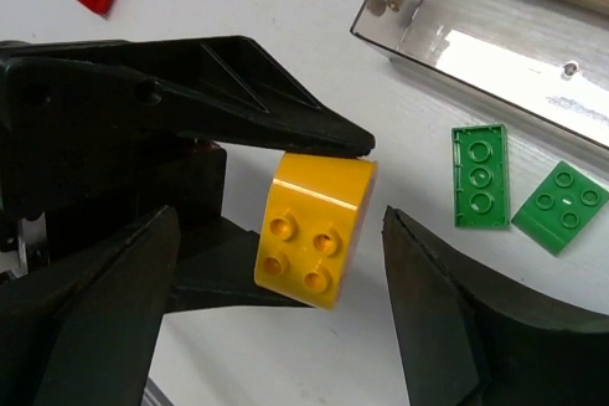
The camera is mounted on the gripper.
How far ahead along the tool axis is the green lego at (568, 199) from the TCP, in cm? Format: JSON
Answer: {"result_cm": 7.6}
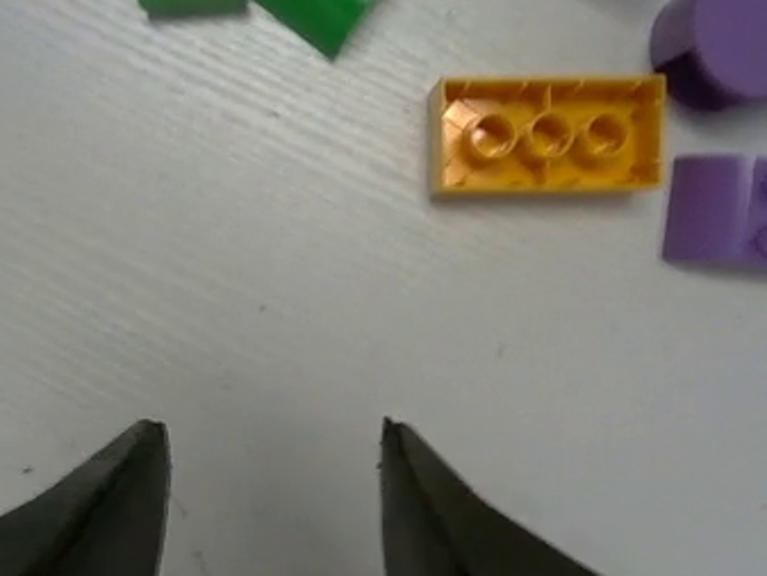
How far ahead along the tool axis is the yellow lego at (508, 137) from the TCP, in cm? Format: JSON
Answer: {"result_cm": 12.8}
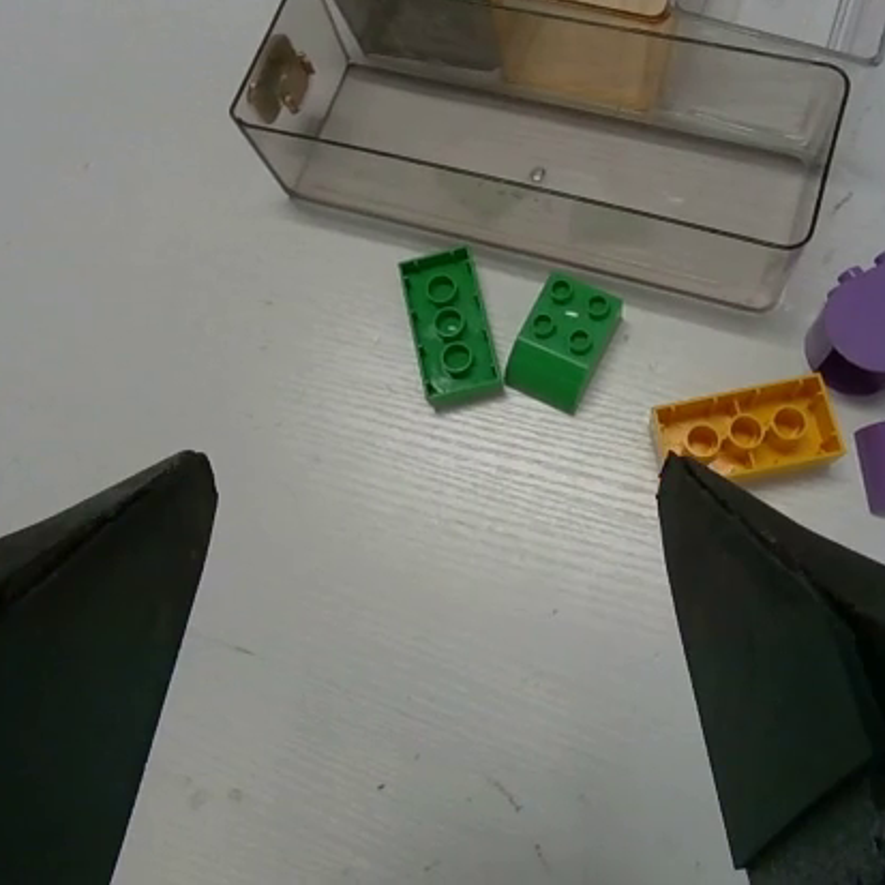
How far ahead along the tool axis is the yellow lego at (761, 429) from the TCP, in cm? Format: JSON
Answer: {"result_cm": 10.0}
